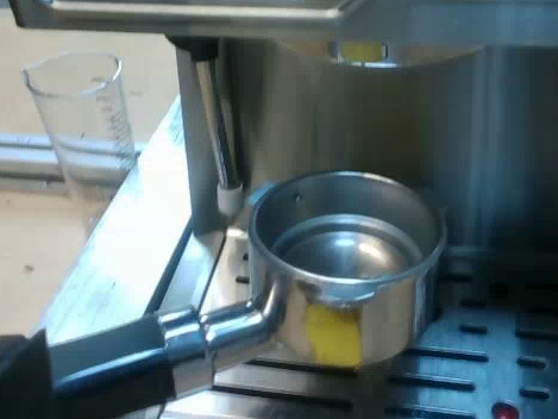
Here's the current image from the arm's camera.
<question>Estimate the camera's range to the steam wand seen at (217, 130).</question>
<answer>It's about 33.9 centimeters away.</answer>
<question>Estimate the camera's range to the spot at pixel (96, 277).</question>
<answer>It's about 37.8 centimeters away.</answer>
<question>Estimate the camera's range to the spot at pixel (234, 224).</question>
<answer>It's about 38.7 centimeters away.</answer>
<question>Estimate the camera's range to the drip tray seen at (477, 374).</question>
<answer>It's about 30.9 centimeters away.</answer>
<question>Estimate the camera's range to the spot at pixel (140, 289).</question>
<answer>It's about 36.9 centimeters away.</answer>
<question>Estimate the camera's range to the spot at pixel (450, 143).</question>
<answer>It's about 33.3 centimeters away.</answer>
